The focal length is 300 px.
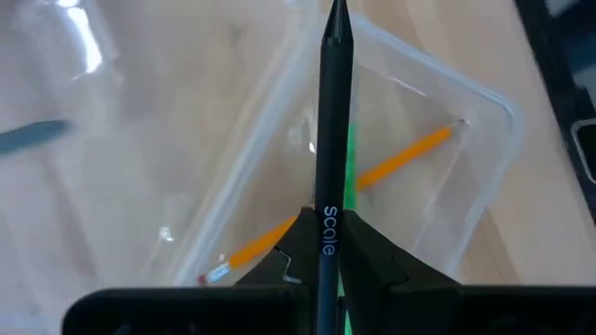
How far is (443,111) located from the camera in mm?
202

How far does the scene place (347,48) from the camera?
0.085 m

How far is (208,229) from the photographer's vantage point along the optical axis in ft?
0.636

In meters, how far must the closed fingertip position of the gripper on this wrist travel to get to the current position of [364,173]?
0.095

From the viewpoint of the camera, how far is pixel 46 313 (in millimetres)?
189

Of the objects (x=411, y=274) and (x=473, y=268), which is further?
(x=473, y=268)

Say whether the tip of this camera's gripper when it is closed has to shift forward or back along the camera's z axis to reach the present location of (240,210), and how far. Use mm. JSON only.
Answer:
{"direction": "forward", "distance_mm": 85}

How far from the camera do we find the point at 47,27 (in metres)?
0.187

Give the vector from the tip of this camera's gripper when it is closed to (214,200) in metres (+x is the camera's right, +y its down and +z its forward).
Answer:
(-0.065, 0.000, 0.085)

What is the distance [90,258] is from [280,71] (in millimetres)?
171

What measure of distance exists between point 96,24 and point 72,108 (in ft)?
0.181

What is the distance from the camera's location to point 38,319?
189mm

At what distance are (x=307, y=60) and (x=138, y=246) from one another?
0.162m

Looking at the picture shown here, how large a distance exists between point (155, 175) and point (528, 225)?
0.253 meters

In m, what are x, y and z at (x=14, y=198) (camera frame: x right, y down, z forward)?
(-0.179, 0.018, 0.187)

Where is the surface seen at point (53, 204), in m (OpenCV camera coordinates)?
(-0.156, 0.021, 0.189)

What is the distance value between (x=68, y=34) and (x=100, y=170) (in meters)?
0.088

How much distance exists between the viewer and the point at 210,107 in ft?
0.635

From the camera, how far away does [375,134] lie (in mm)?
199

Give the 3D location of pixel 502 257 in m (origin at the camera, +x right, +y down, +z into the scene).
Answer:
(0.139, 0.060, 0.205)

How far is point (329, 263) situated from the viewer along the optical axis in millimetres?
93

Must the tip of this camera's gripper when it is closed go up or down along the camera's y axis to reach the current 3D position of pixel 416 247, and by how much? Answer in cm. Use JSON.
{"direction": "down", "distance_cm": 3.3}

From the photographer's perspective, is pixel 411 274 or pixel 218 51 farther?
pixel 218 51

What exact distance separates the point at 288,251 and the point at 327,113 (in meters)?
0.041
